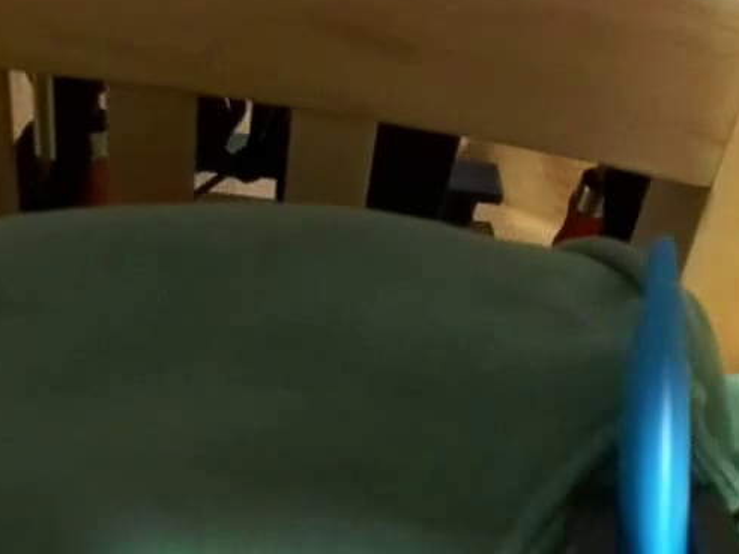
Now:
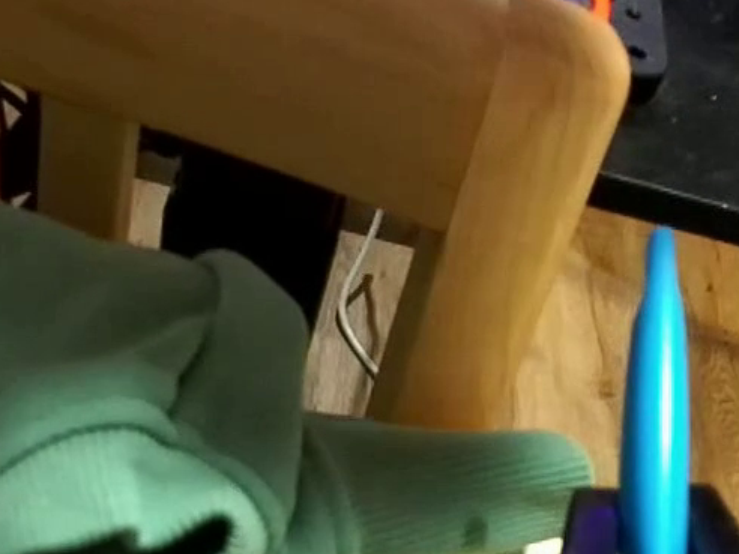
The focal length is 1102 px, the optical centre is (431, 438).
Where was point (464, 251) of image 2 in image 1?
[728, 205]
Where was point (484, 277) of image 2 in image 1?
out of view
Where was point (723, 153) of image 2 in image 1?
out of view
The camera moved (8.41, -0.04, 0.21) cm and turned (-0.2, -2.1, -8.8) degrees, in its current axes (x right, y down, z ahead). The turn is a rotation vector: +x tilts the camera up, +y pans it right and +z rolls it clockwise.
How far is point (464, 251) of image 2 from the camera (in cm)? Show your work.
Match in image 1: (728, 205)
Lens distortion: small
Corrected for the turn = (728, 205) rotated by (0.2, 2.1, 8.8) degrees = (805, 250)
Disparity in x = 805 - 464 = 341 px
Pixels from centre = 805 - 431 = 374 px
Depth = (focal length · move right - pixels from centre · move ahead) / disparity = (1102 · 8.41 - 374 · 0.21) / 341 = (9267.82 - 78.54) / 341 = 9189.28 / 341 = 26.9 cm
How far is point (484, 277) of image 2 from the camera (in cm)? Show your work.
Match in image 1: out of view, so can't triangulate
Depth by eye ≈ 27.6 cm
